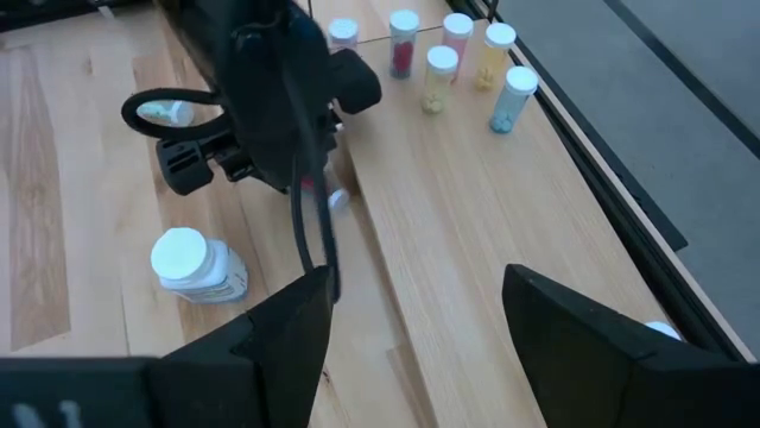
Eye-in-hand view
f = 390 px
<question>Told to pick the object farther left in the photo, which should the robot choose: the white-capped bottle seen at (198, 268) or the small teal bottle seen at (520, 85)?</question>
<answer>the white-capped bottle</answer>
<question>To tow the white-capped bottle seen at (198, 268) toward the nearer side edge of the picture, do you pull it right?</question>
<answer>no</answer>
<question>If the gripper pushed the pink bottle seen at (457, 23) sideways away from itself, which way would the pink bottle seen at (457, 23) slide, left or right, from the camera's view?</question>
<answer>right</answer>
<question>Picture a shutter sliding up over the image from the bottom. Which gets covered first: the pink bottle seen at (457, 23) or the white-capped bottle seen at (198, 268)?</question>
<answer>the white-capped bottle</answer>
